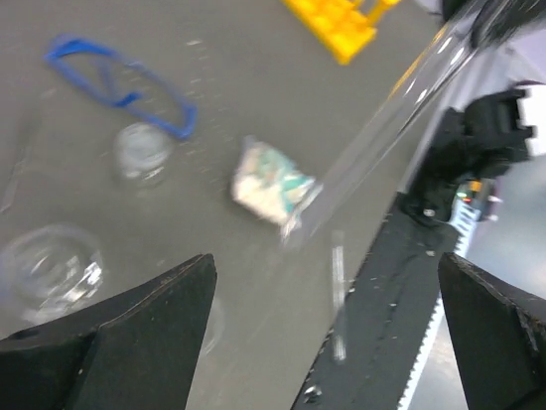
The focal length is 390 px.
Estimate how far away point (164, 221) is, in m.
0.393
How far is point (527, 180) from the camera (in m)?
0.629
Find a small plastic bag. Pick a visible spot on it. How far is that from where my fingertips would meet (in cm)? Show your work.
Where the fingertips would meet: pixel (325, 263), depth ≈ 14.9 cm
Small plastic bag: pixel (270, 187), depth ≈ 40.9 cm
Ahead = object depth - fingertip depth = 40.9 - 14.9 = 26.0 cm
Right of the fingertips ≈ -5.6 cm
Down from the fingertips ≈ -4.6 cm
Straight-line distance = √(ahead² + right² + down²) = √(26.0² + (-5.6)² + (-4.6)²) = 27.0 cm
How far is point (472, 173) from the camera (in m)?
0.481
